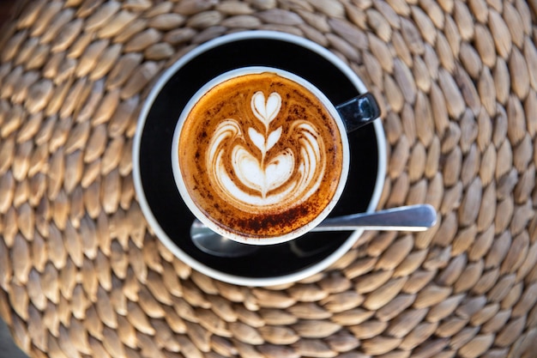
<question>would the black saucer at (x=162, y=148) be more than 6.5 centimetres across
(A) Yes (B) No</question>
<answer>(A)</answer>
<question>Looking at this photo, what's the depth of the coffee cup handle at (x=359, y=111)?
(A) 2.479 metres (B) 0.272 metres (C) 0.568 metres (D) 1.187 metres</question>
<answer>(C)</answer>
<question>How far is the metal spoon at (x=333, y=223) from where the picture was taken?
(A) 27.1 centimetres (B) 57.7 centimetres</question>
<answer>(B)</answer>
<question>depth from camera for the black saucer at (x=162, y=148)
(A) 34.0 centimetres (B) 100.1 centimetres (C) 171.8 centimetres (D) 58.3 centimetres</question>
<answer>(D)</answer>
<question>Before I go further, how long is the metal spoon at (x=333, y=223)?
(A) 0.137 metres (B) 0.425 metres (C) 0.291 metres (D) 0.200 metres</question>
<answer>(A)</answer>
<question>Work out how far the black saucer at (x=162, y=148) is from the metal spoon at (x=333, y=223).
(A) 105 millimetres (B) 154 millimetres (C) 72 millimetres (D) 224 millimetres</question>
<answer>(A)</answer>
